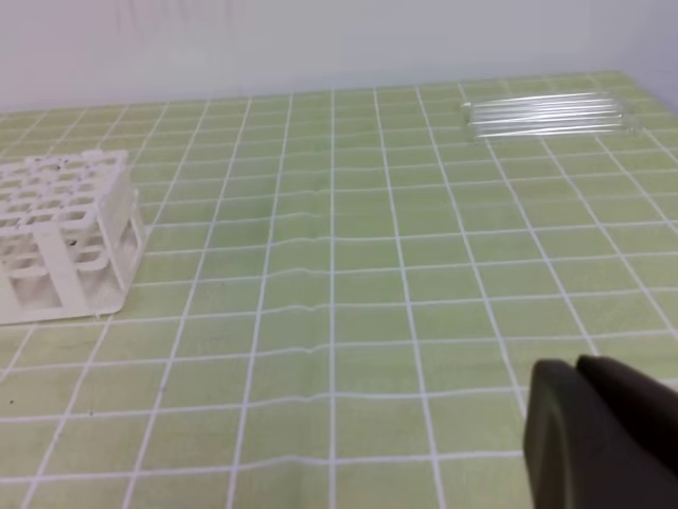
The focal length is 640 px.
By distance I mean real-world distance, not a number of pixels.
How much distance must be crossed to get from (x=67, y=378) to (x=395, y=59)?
20.50 inches

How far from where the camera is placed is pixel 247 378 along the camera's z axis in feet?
1.153

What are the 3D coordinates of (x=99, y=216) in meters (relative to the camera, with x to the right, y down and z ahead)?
(-0.136, -0.033, 0.386)

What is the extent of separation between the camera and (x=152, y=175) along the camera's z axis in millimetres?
579

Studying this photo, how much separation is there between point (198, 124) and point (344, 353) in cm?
40.0

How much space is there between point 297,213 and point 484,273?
0.518 ft

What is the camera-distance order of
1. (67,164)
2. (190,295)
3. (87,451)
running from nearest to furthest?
1. (87,451)
2. (190,295)
3. (67,164)

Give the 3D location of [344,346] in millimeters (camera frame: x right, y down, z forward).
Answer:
(10, 42, 368)

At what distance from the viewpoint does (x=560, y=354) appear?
35.1 cm

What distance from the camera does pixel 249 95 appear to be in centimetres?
74.1

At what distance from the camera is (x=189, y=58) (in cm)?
73.1

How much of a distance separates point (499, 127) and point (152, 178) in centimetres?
32.6

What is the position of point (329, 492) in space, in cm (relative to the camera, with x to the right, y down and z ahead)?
(0.1, 9.8, 28.7)

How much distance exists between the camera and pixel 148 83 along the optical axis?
29.40 inches

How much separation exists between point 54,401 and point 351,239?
22.1cm

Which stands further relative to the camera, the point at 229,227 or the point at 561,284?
the point at 229,227

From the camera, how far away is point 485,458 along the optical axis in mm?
296

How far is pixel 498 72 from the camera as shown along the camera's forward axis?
733mm

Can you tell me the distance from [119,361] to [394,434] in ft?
0.543

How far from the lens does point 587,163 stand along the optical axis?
538 millimetres

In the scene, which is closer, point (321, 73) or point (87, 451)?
point (87, 451)

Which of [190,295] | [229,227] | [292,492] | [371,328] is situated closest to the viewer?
[292,492]

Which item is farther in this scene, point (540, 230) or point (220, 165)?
point (220, 165)
